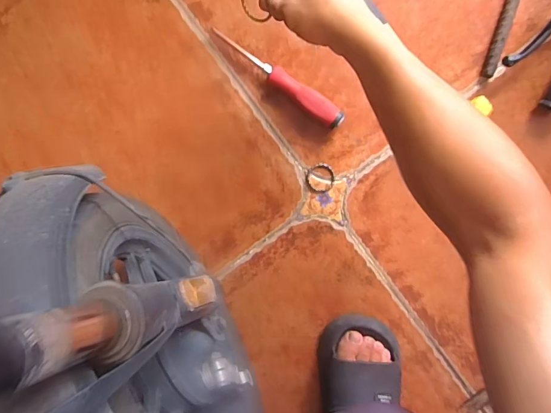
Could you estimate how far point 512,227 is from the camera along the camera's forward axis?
11.29 inches

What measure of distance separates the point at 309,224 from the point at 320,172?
77 mm

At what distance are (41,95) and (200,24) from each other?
0.778 feet

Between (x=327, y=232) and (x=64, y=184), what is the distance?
1.209 feet

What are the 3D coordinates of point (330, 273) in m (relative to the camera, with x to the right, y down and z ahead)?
(0.080, 0.098, 0.595)

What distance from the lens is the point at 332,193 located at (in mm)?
581

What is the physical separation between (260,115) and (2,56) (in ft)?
1.184

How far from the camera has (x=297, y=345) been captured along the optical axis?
0.618 meters

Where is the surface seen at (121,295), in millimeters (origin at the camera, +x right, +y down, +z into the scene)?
(-88, 51, 230)

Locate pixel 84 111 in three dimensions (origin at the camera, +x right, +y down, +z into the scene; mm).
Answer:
(-263, -130, 551)

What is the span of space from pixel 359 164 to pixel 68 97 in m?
0.413

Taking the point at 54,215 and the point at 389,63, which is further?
the point at 389,63

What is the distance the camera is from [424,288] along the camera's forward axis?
0.592 meters

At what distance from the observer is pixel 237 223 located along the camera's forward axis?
58.1 centimetres

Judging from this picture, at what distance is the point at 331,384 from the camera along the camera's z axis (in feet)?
1.925

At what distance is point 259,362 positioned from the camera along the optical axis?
0.611 metres

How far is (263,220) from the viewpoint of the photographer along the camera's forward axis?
23.07 inches

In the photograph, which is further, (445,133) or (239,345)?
(239,345)

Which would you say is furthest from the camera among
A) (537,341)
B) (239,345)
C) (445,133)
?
(239,345)

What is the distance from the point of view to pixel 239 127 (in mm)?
568

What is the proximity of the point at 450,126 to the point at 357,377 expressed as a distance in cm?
39.4

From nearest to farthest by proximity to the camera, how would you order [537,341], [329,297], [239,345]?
[537,341], [239,345], [329,297]

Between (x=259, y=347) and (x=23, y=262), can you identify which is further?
(x=259, y=347)
